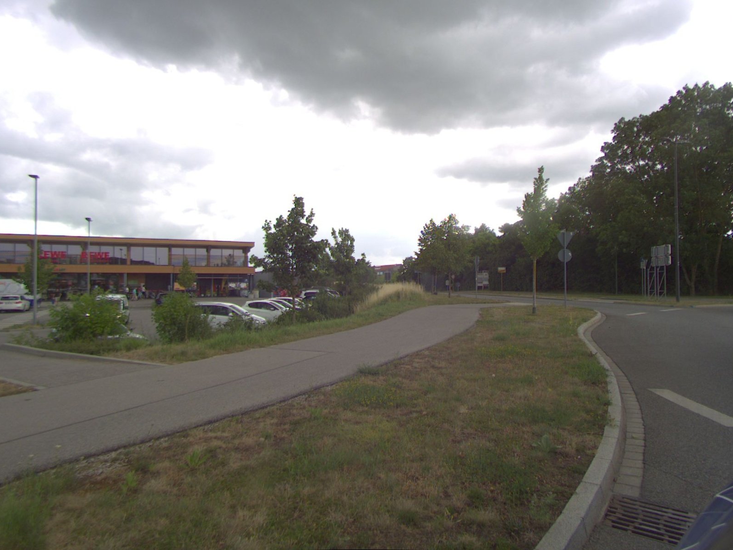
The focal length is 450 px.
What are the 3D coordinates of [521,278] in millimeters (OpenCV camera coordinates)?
(20360, 454, 60026)

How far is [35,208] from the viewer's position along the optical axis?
26067 millimetres

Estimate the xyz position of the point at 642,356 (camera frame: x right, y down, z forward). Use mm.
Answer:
(4884, 1392, 8069)

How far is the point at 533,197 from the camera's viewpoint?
1710 cm

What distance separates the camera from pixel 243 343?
953 cm

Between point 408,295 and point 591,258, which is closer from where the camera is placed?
point 408,295

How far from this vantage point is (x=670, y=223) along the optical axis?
32752 millimetres

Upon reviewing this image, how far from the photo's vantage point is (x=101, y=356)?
853 cm

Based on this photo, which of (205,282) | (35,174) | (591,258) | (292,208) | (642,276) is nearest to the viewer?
(292,208)

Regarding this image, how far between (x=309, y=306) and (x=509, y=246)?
4656cm

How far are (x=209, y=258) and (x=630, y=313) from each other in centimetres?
6269

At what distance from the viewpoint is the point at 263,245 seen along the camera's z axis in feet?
64.5

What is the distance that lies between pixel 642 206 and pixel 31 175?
41551 millimetres

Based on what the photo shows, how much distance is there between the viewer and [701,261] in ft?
118

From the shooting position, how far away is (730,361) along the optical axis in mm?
7389

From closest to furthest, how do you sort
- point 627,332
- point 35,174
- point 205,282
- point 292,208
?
point 627,332 < point 292,208 < point 35,174 < point 205,282

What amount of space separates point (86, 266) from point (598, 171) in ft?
191

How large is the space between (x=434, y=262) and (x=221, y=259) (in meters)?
45.4

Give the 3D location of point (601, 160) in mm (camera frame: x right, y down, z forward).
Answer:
(23244, -10947, 44972)

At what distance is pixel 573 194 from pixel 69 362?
6615 cm

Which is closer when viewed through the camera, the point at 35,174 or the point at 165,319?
the point at 165,319

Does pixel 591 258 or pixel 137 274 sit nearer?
pixel 591 258

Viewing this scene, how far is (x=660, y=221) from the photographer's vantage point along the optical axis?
1600 inches
